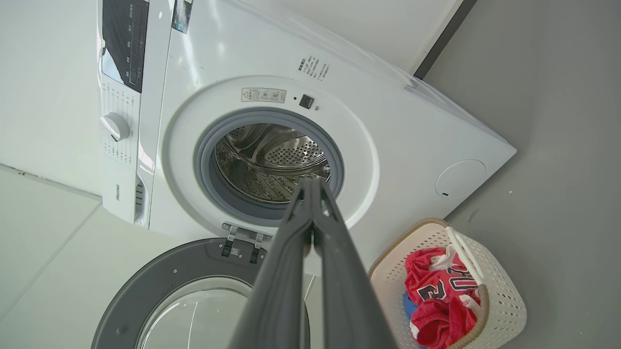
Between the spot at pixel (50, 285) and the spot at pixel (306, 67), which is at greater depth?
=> My answer is the spot at pixel (50, 285).
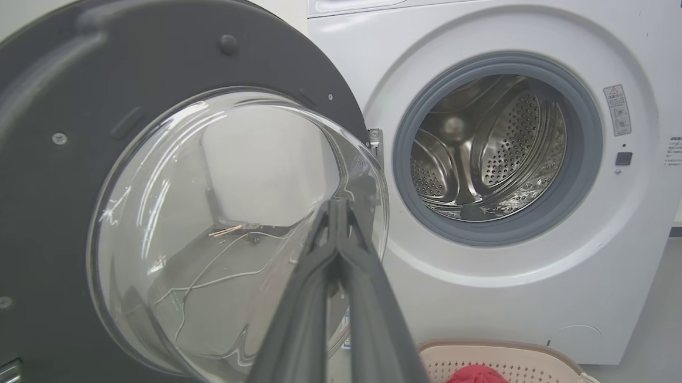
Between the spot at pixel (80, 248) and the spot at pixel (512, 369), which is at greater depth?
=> My answer is the spot at pixel (512, 369).
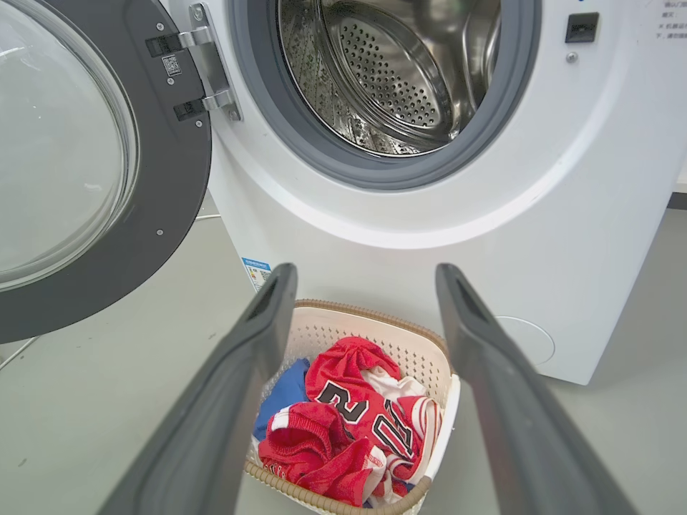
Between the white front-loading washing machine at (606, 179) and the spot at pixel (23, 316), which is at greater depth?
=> My answer is the spot at pixel (23, 316).
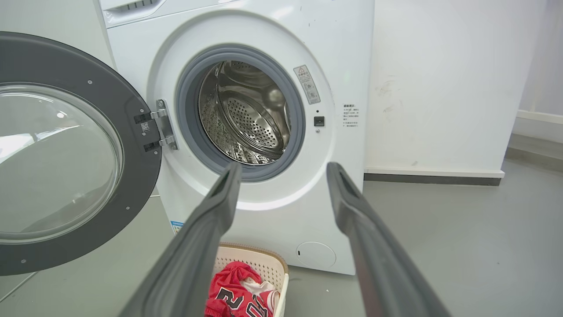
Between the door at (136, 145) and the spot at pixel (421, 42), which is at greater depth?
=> My answer is the spot at pixel (421, 42).
